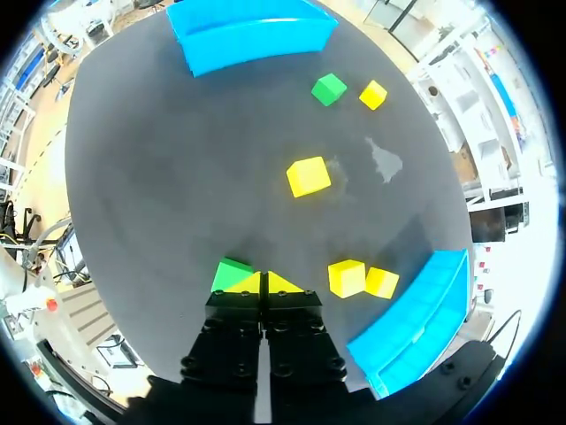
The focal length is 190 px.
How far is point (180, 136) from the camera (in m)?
0.18
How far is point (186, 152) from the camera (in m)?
0.18
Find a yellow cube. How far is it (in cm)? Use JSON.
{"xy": [307, 174], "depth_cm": 16.6}
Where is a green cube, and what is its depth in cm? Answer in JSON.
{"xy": [329, 88], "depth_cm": 18.7}
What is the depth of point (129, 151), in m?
0.17
